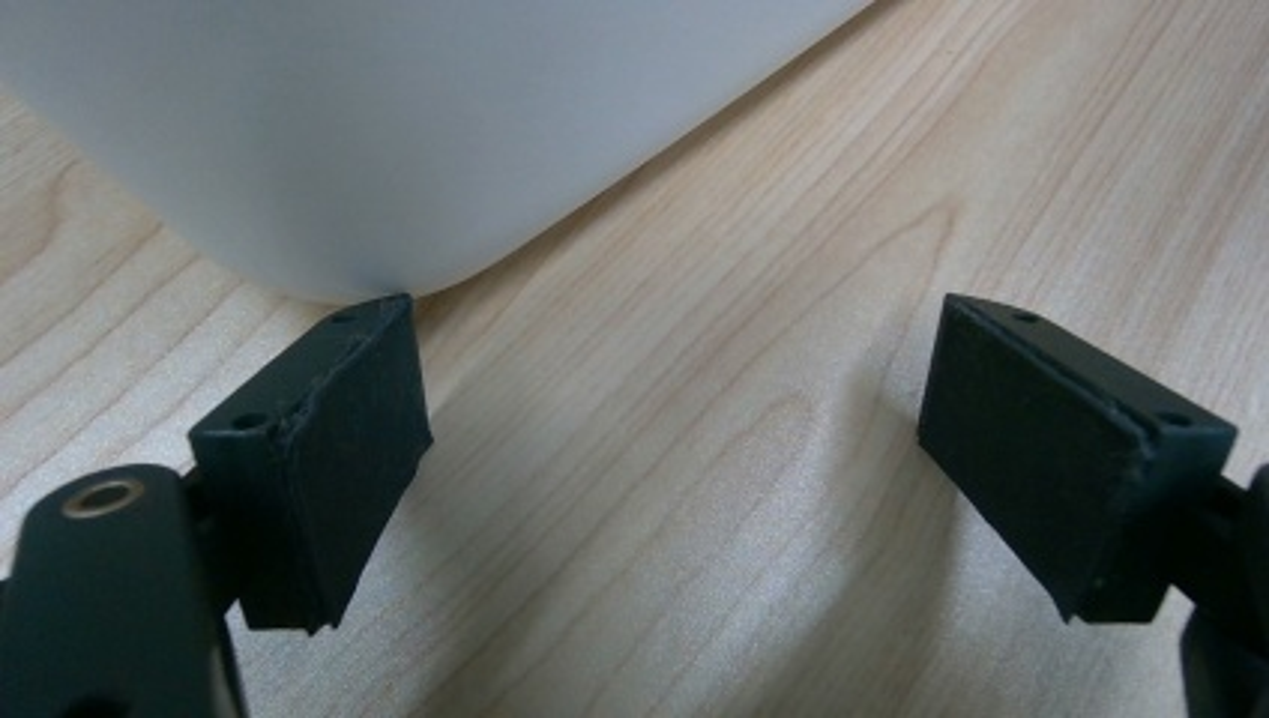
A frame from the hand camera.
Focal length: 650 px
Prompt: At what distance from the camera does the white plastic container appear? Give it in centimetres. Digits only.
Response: 7.3

